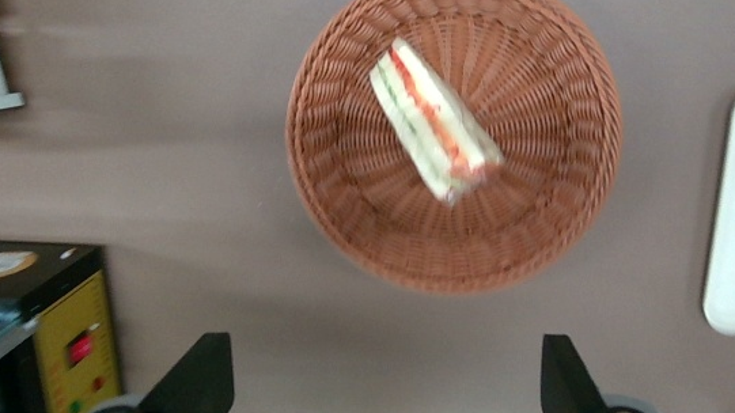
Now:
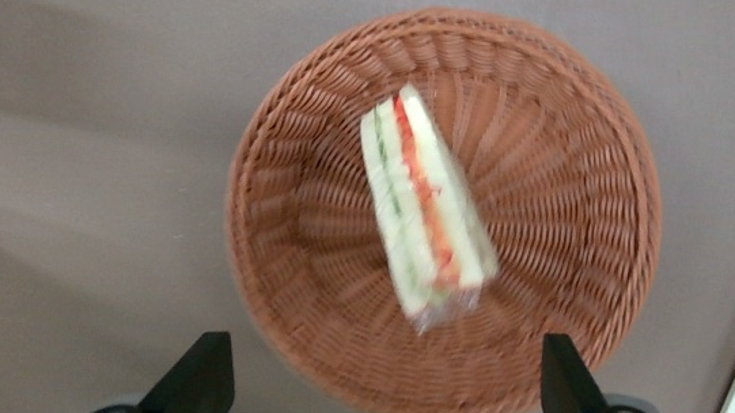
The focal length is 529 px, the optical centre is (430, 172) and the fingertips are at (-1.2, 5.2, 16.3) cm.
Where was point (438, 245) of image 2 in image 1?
[447, 145]
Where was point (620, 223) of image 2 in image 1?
[587, 99]
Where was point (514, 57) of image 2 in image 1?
out of view
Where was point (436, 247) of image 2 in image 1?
[446, 147]
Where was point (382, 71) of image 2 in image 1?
[375, 33]
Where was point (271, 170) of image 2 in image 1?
[314, 132]
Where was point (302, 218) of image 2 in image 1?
[347, 162]
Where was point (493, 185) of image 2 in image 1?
[483, 96]
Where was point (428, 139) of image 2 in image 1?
[422, 73]
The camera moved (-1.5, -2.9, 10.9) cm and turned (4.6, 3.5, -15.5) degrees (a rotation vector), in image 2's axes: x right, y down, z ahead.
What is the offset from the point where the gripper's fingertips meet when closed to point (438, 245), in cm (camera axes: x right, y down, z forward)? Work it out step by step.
Match in image 1: (447, 145)
Lens distortion: small
With the camera's turn undone = (447, 145) rotated by (-4.6, -3.5, 15.5) degrees = (416, 188)
Parallax in y = 188 - 245 = -57 px
Pixels from centre = 188 - 172 = 16 px
Depth = (focal length * move down - pixels from centre * move ahead) / parallax = (529 * (-2.9) - 16 * 10.9) / (-57) = (-1534.1 - 174.4) / (-57) = -1708.5 / (-57) = 30.0 cm
Right of the camera = (x - centre x) * depth / focal length = (438 - 430) * 30.0 / 529 = 0.5 cm
Down from the camera = (y - centre y) * depth / focal length = (245 - 172) * 30.0 / 529 = 4.1 cm
From the fingertips = (right, down, depth) - fingertips = (0.5, 4.1, 30.0) - (-1.2, 5.2, 16.3) = (1.7, -1.1, 13.7) cm
Would closing now pinch that exact spot? no
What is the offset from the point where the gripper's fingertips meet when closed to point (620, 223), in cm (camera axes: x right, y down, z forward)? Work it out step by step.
Match in image 1: (587, 99)
Lens distortion: small
With the camera's turn undone = (587, 99) rotated by (-4.6, -3.5, 15.5) degrees = (560, 181)
Parallax in x = 560 - 620 = -60 px
Pixels from centre = 560 - 430 = 130 px
Depth = (focal length * move right - pixels from centre * move ahead) / parallax = (529 * (-1.5) - 130 * 10.9) / (-60) = (-793.5 - 1417) / (-60) = -2210.5 / (-60) = 36.8 cm
Right of the camera = (x - centre x) * depth / focal length = (620 - 430) * 36.8 / 529 = 13.2 cm
Down from the camera = (y - centre y) * depth / focal length = (223 - 172) * 36.8 / 529 = 3.5 cm
From the fingertips = (right, down, depth) - fingertips = (13.2, 3.5, 36.8) - (-1.2, 5.2, 16.3) = (14.4, -1.7, 20.5) cm
Would closing now pinch that exact spot? no
